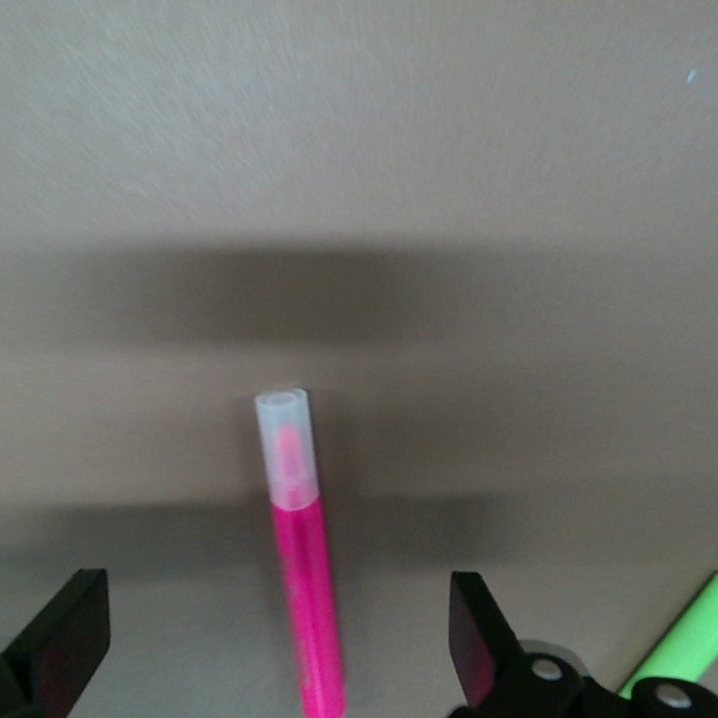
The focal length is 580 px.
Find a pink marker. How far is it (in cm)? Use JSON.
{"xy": [280, 410], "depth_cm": 18.2}
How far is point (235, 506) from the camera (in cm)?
19.5
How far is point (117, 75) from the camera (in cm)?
15.3
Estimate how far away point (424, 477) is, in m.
0.198
